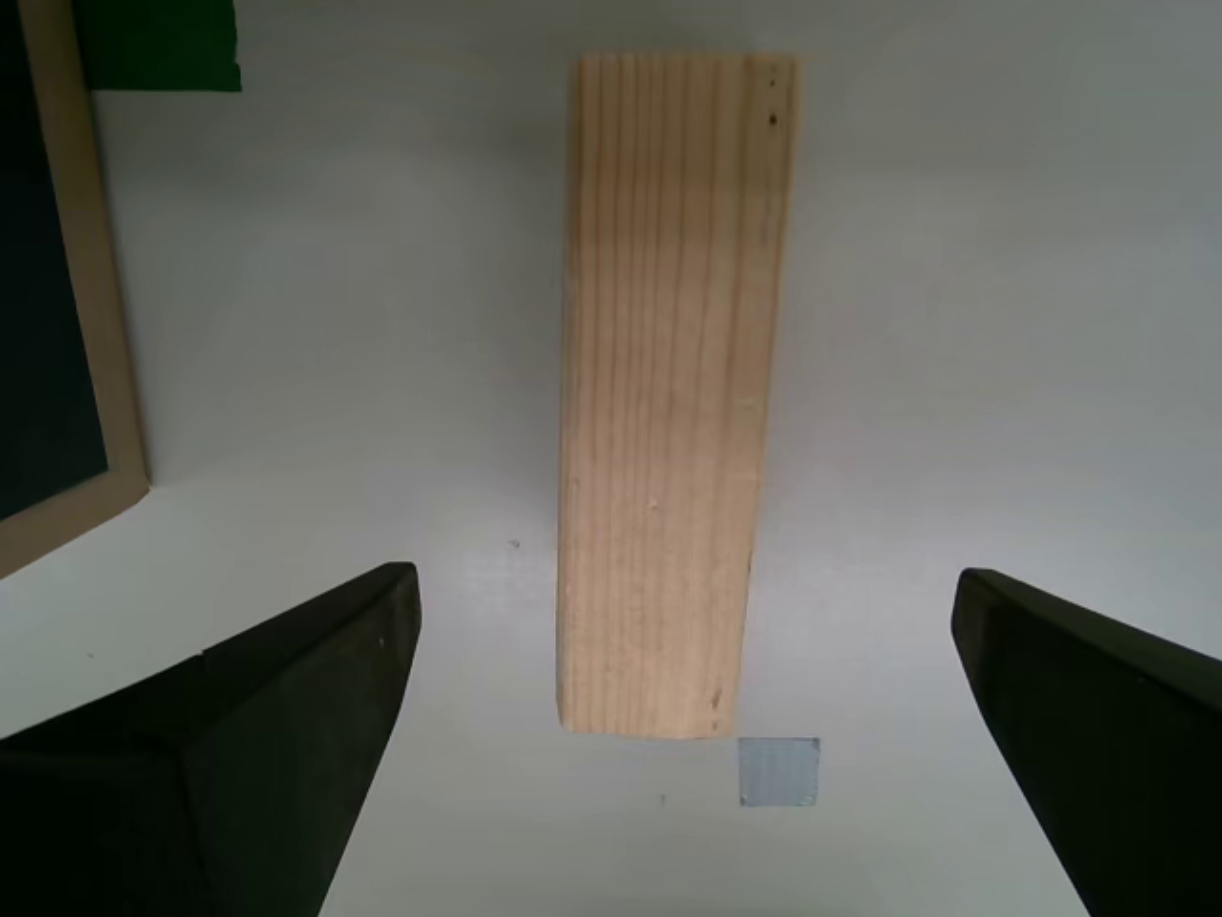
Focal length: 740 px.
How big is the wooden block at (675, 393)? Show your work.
True span ≈ 12.2 cm
Endpoints: (665, 736), (685, 56)
Span in pixels = √((685 − 665)² + (736 − 56)²) = 680 px
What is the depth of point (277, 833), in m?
0.071
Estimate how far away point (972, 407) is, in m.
0.187
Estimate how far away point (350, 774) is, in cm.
8.5
